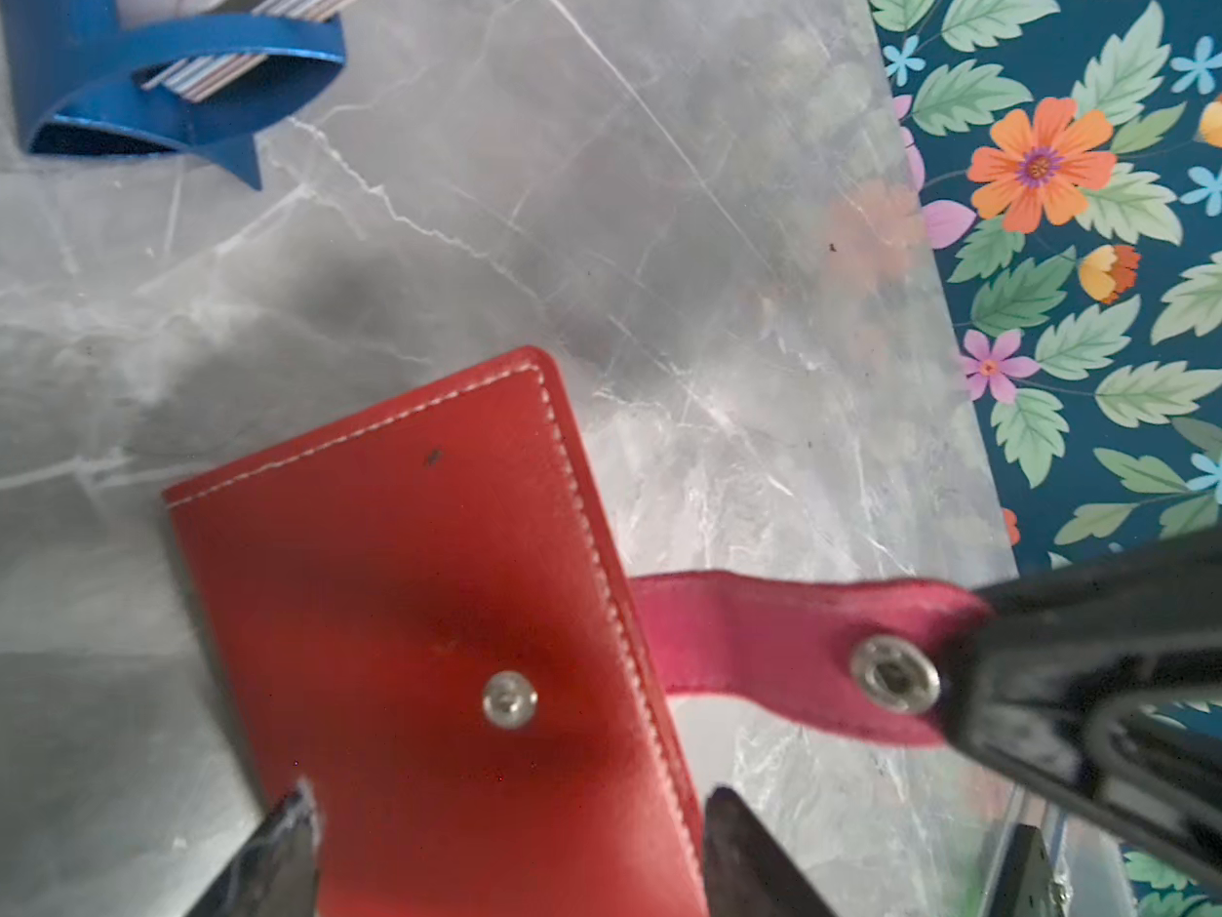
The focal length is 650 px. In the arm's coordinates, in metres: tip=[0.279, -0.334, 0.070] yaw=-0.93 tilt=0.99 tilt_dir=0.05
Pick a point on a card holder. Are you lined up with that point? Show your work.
Card holder: pixel (448, 632)
Going straight down, the gripper lands at: (437, 795)
Gap right in the image ≈ -0.006 m
Gap up in the image ≈ 0.025 m
Image right, in the arm's axes = (cos(yaw), sin(yaw)) = (cos(-0.93), sin(-0.93)) = (0.598, -0.802)
Image up, in the arm's axes = (-sin(yaw), cos(yaw)) = (0.802, 0.598)
Move = gap right × image right + gap up × image up = -0.006 × (0.598, -0.802) + 0.025 × (0.802, 0.598) = (0.016, 0.020) m
New position = tip + move = (0.279, -0.334) + (0.016, 0.020) = (0.295, -0.314) m
Length of the move = √(0.016² + 0.020²) = 0.026 m
Lined up (within 0.02 m)? 0.026 ≥ 0.02, so no
